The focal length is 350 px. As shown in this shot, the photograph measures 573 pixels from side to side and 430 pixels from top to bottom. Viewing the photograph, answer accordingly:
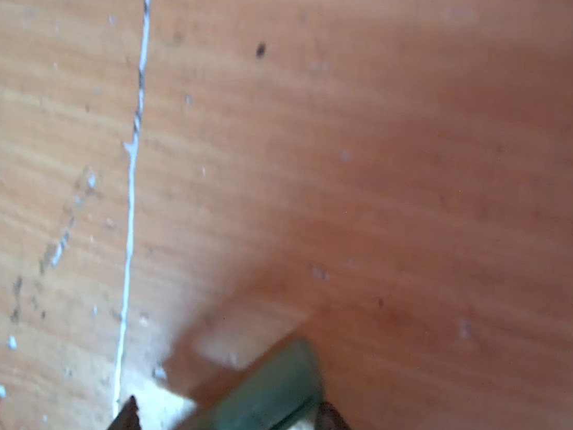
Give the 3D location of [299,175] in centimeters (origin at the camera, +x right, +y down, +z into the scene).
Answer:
(0.2, -1.0, 9.3)

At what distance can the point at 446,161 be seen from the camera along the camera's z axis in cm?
9.1

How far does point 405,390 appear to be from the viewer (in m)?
0.096

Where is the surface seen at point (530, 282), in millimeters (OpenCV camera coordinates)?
(56, 15, 92)

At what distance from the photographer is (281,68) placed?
9.1 centimetres

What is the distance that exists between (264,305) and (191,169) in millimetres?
41

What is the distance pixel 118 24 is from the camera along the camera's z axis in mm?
93

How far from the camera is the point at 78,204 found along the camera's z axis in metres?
0.098

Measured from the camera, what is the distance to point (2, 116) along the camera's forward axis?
9.8 cm

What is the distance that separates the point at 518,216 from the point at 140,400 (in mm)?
113

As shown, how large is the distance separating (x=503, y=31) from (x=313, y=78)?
0.042 m

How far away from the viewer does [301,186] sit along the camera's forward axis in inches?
3.68

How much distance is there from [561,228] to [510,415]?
0.143 feet

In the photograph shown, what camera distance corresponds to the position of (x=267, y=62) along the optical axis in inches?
3.60

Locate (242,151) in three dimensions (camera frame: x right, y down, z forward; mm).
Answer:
(-13, -16, 94)

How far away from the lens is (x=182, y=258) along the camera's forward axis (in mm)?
97

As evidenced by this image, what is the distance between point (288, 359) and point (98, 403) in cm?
6.5

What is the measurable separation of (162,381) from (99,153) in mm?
67
